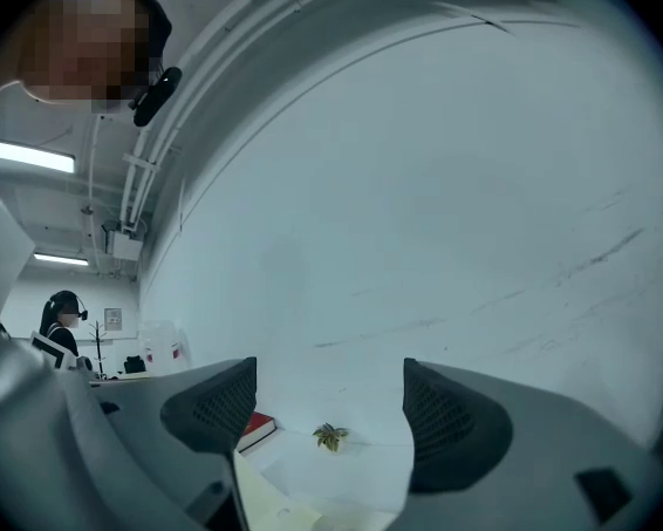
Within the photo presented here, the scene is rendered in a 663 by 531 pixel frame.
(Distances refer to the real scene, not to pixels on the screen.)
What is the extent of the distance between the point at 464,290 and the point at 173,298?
186.9cm

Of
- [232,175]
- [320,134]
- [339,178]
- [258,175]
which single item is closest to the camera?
[339,178]

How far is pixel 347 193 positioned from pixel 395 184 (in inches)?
5.36

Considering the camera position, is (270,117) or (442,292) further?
(270,117)

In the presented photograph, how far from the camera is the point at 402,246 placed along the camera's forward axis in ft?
1.295

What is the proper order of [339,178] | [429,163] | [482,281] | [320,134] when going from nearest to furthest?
[482,281] → [429,163] → [339,178] → [320,134]

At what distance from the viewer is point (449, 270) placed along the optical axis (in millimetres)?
338

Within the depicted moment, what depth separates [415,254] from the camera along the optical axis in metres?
0.378

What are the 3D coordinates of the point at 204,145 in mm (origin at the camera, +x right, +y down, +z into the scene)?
(-1246, -1203, 1332)

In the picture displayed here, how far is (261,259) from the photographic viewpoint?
0.630 m

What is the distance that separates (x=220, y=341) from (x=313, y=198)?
0.767 m

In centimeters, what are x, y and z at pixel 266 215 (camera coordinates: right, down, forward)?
(-25.4, -19.9, 65.6)

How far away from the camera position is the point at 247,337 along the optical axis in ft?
2.025

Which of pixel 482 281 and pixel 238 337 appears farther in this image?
pixel 238 337

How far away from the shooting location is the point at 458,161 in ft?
1.143

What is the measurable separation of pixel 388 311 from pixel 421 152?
1.365 feet

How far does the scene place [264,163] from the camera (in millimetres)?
734

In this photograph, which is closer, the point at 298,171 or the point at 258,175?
the point at 298,171

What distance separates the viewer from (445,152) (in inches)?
14.40

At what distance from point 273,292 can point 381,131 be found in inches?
24.51

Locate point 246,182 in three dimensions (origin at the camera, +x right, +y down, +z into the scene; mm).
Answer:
(-418, -417, 783)

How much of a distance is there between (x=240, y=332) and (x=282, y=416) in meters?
0.363

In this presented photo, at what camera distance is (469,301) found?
30.8cm
